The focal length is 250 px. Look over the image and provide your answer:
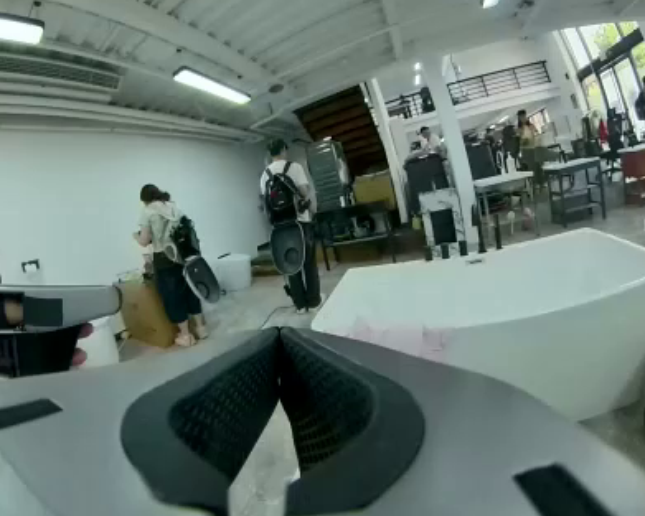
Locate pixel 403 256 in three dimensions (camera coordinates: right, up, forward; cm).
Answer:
(112.3, 0.5, 346.0)

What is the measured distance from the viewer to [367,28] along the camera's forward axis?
217.1cm

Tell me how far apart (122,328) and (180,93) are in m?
3.088

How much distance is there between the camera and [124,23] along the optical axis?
38.00 inches

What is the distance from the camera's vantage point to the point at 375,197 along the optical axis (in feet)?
12.031

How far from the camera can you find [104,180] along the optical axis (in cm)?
209.1

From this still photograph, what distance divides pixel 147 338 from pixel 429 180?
4129 mm

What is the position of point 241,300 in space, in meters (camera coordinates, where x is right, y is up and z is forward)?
(-1.010, -0.569, 3.075)

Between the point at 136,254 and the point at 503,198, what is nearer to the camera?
the point at 136,254

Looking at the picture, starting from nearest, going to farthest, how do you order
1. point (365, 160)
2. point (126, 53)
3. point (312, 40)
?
point (126, 53)
point (312, 40)
point (365, 160)

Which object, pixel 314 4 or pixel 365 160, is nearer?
pixel 314 4

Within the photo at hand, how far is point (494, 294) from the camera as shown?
37.78 inches

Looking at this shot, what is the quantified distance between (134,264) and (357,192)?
3222mm

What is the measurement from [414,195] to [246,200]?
2.982m

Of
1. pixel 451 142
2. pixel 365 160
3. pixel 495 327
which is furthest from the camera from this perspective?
pixel 365 160

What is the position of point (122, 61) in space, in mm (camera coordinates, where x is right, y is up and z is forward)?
(-1834, 1768, 1374)

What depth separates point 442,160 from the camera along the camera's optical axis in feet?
11.144

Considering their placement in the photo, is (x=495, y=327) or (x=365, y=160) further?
(x=365, y=160)

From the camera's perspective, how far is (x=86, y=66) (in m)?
1.214

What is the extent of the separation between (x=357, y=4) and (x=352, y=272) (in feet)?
8.535

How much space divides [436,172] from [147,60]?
399.4cm

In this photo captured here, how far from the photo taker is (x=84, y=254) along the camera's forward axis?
6.324 feet

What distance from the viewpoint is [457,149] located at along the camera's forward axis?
2987 millimetres
